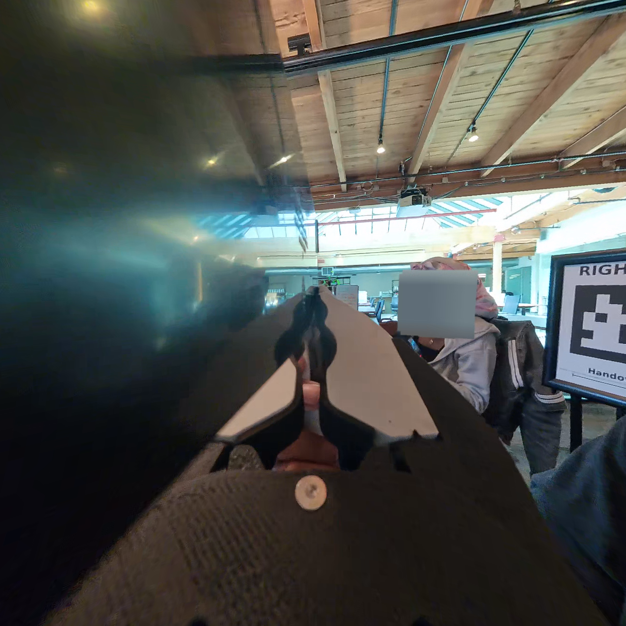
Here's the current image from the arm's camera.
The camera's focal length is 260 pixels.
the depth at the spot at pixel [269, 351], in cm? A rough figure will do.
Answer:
It's roughly 9 centimeters from the lens.
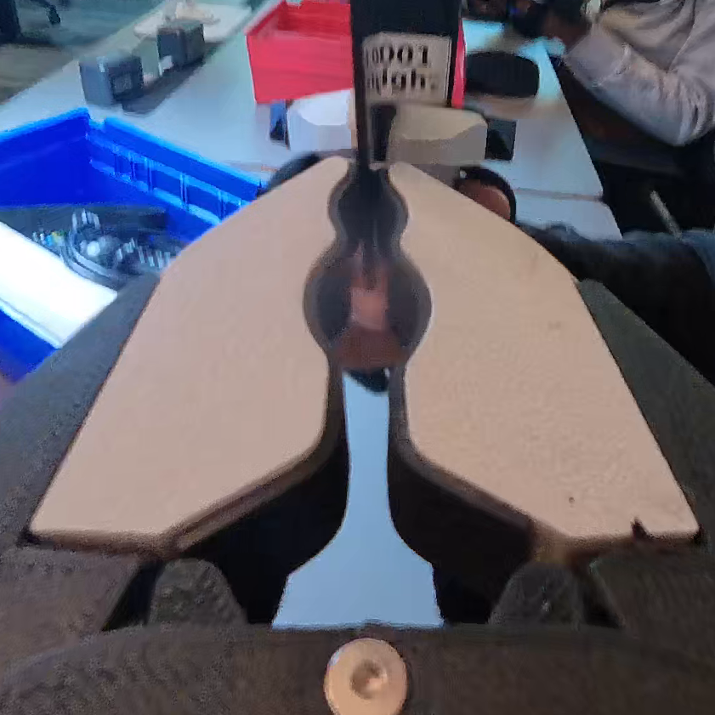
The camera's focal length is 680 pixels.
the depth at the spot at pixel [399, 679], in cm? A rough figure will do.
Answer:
It's roughly 6 centimeters from the lens.
